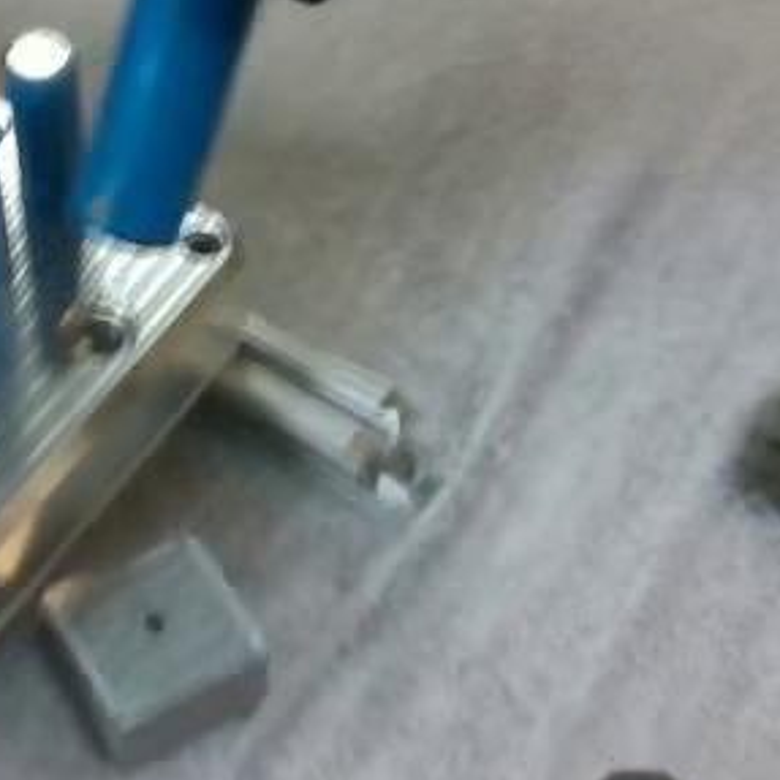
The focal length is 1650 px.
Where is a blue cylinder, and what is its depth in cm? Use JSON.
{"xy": [194, 9], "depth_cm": 22.7}
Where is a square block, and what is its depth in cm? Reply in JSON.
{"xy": [158, 642], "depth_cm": 37.8}
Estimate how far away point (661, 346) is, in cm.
46.4
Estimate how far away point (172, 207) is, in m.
0.25
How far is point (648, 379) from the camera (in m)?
0.46
